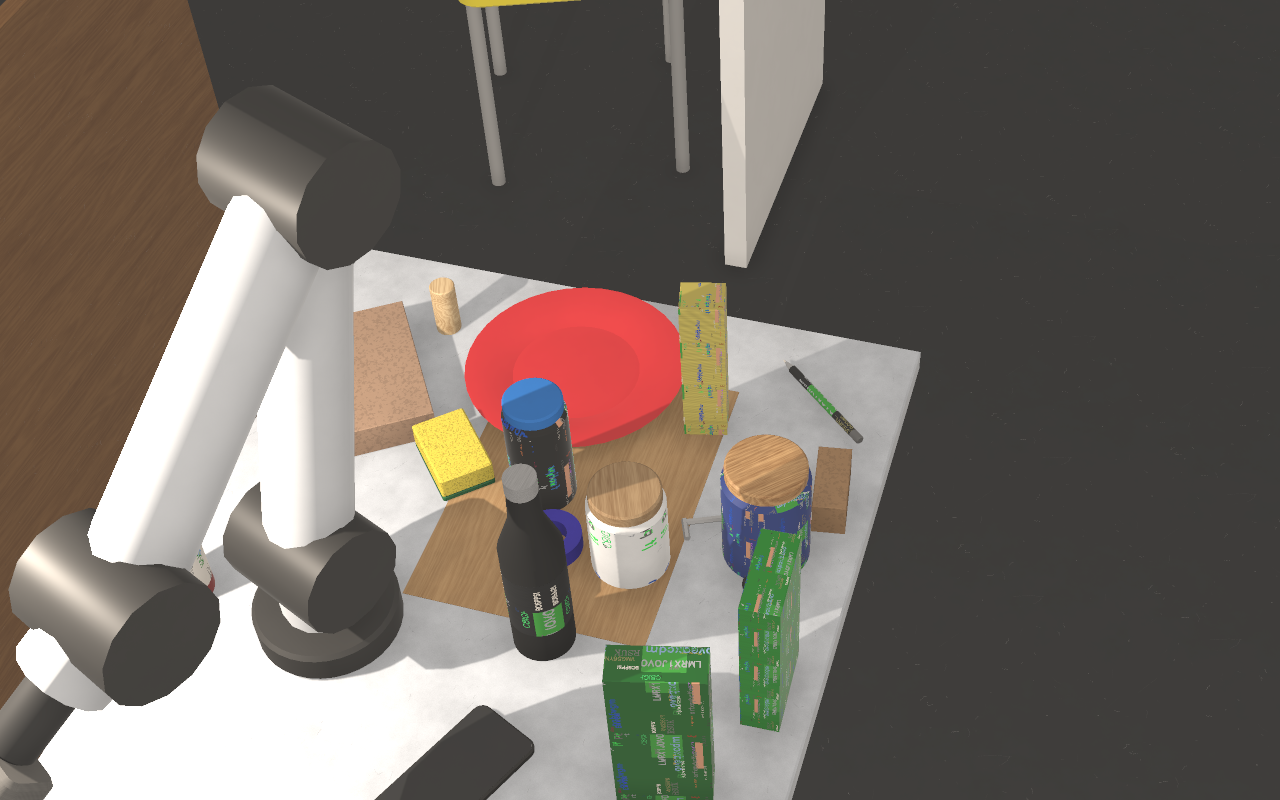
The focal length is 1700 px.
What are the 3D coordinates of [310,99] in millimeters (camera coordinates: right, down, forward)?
(-723, -659, 3730)

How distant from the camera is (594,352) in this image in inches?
73.37

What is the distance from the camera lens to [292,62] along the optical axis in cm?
382.8

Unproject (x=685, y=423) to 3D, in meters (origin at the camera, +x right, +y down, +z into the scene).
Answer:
(0.047, 0.024, 1.767)

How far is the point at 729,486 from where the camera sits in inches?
61.73

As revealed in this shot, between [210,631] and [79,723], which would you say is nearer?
[210,631]

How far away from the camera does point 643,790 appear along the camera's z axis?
4.837ft

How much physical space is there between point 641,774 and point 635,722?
0.268 ft

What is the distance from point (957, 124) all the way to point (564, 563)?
2272mm

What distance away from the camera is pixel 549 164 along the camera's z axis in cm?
353.1

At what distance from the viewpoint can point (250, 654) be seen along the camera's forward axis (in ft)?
5.310

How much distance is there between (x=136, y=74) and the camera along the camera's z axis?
1764mm

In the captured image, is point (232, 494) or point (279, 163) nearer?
point (279, 163)

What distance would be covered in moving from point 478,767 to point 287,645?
22.0cm

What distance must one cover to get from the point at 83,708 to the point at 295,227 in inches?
15.64

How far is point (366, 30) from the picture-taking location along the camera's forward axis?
12.790ft

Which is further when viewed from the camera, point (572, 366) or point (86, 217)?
point (572, 366)
